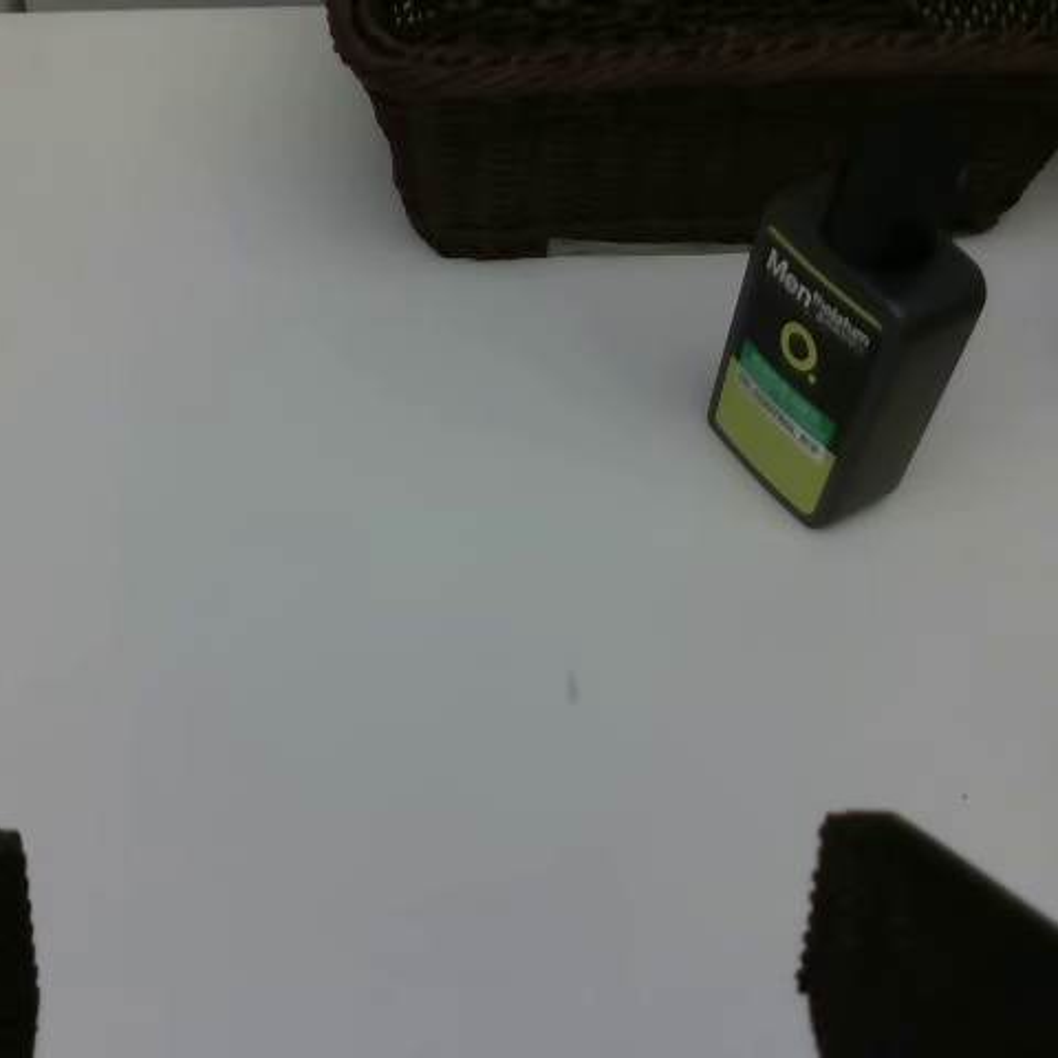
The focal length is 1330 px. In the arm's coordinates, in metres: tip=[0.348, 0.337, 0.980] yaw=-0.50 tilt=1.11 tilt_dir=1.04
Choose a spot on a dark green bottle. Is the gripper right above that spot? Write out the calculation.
Dark green bottle: at (843, 364)
Where the gripper would land: below the picture
Gap right in the picture ≈ 0.138 m
Gap up in the picture ≈ 0.227 m
Picture right, in the arm's axes = (cos(yaw), sin(yaw)) = (cos(-0.50), sin(-0.50)) = (0.878, -0.479)
Picture up, in the arm's axes = (-sin(yaw), cos(yaw)) = (0.479, 0.878)
Move = gap right × picture right + gap up × picture up = 0.138 × (0.878, -0.479) + 0.227 × (0.479, 0.878) = (0.230, 0.133) m
Target = tip + move = (0.348, 0.337) + (0.230, 0.133) = (0.578, 0.470) m
Distance to move = √(0.230² + 0.133²) = 0.266 m
Lined up (within 0.02 m)? 0.266 ≥ 0.02, so no
